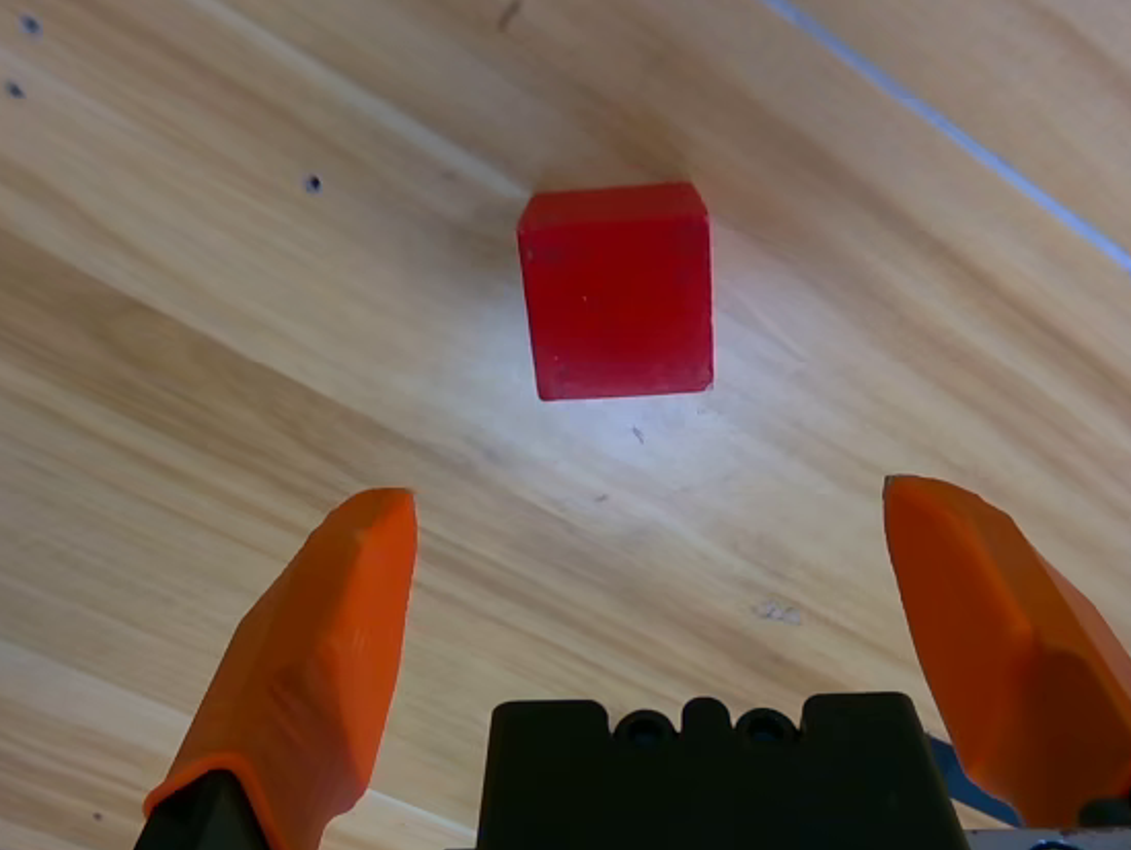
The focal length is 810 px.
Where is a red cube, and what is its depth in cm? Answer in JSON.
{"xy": [613, 260], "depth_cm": 16.9}
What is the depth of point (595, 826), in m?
0.07
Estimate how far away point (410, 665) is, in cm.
27.4
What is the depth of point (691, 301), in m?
0.17
